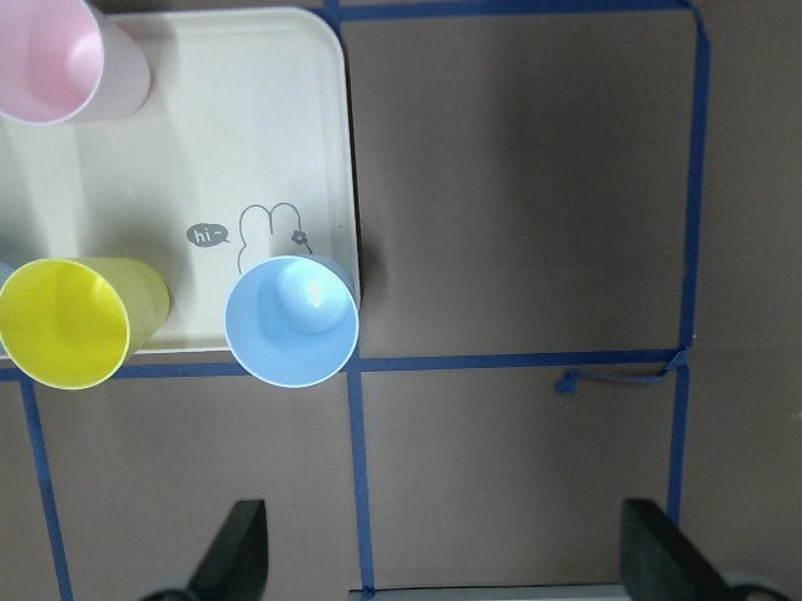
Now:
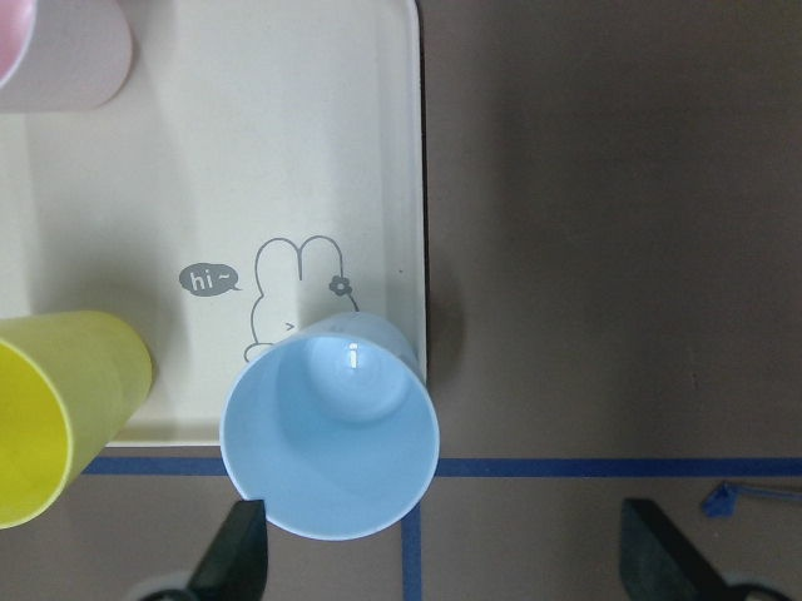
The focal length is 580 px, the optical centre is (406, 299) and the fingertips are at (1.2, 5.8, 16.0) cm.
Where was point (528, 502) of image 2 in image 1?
[437, 386]
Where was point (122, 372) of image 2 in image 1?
[152, 295]
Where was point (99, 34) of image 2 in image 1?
[133, 71]
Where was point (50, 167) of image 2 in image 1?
[93, 158]
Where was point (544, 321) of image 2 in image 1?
[441, 260]
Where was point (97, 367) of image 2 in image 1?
[138, 289]
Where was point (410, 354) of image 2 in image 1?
[346, 278]
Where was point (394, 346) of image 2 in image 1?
[334, 269]
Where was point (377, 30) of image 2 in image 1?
[317, 63]
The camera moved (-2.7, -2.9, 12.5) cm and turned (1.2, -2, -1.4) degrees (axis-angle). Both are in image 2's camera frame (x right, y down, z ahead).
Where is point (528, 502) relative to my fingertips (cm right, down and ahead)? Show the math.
Match in image 1: (437, 386)
Lens distortion: small
Corrected for the turn = (437, 386) rotated by (-1.2, 2, 1.4) degrees = (455, 400)
Disparity in y = 400 - 502 = -102 px
Pixels from centre = 400 - 299 = 101 px
Depth = (focal length · move down - pixels from centre · move ahead) / disparity = (580 · (-2.9) - 101 · 12.5) / (-102) = (-1682 - 1262.5) / (-102) = -2944.5 / (-102) = 28.9 cm
Right of the camera = (x - centre x) · depth / focal length = (528 - 406) · 28.9 / 580 = 6.1 cm
Down from the camera = (y - centre y) · depth / focal length = (502 - 299) · 28.9 / 580 = 10.1 cm
Offset = (right, down, depth) - fingertips = (6.1, 10.1, 28.9) - (1.2, 5.8, 16.0) = (4.9, 4.3, 12.9) cm
Is that point where the fingertips would close? no
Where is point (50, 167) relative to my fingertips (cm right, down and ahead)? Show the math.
Match in image 1: (93, 158)
Lens distortion: small
Corrected for the turn = (93, 158) rotated by (-1.2, 2, 1.4) degrees = (123, 166)
Disparity in x = 123 - 50 = 73 px
Pixels from centre = 123 - 406 = -283 px
Depth = (focal length · move right - pixels from centre · move ahead) / disparity = (580 · (-2.7) - (-283) · 12.5) / 73 = (-1566 - (-3537.5)) / 73 = 1971.5 / 73 = 27.0 cm
Right of the camera = (x - centre x) · depth / focal length = (50 - 406) · 27.0 / 580 = -16.6 cm
Down from the camera = (y - centre y) · depth / focal length = (167 - 299) · 27.0 / 580 = -6.1 cm
Offset = (right, down, depth) - fingertips = (-16.6, -6.1, 27.0) - (1.2, 5.8, 16.0) = (-17.8, -11.9, 11.0) cm
Is that point where the fingertips would close? no
